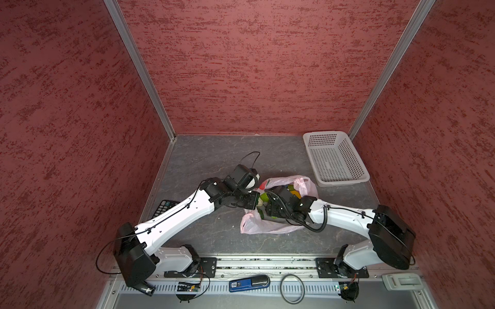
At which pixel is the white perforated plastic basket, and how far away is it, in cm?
(333, 157), 112.2 cm
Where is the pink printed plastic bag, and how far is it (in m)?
(252, 222), 0.671 m
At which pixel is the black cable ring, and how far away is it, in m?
(303, 285), 0.710 m
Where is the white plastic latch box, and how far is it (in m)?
(393, 281), 0.695 m
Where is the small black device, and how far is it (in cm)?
(141, 284), 69.0 cm
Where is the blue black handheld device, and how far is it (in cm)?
(262, 281), 67.7 cm
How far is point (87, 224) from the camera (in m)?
0.63
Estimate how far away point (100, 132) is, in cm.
68.9
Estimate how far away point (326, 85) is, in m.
0.99
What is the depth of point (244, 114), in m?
1.13
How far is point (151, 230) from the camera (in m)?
0.42
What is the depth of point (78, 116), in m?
0.60
